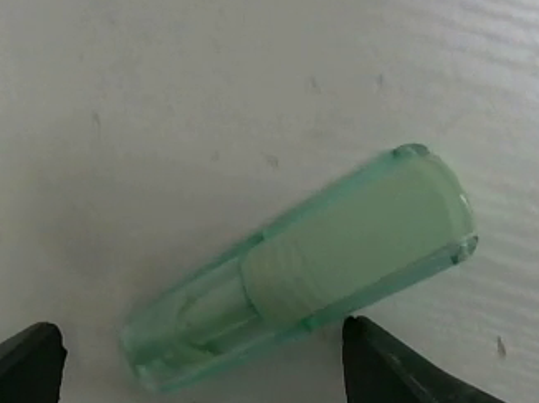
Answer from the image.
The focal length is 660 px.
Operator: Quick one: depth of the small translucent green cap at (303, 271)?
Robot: approx. 15.0 centimeters
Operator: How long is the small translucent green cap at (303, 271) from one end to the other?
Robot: approx. 8.8 centimeters
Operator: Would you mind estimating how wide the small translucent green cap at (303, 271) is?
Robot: approx. 2.6 centimeters
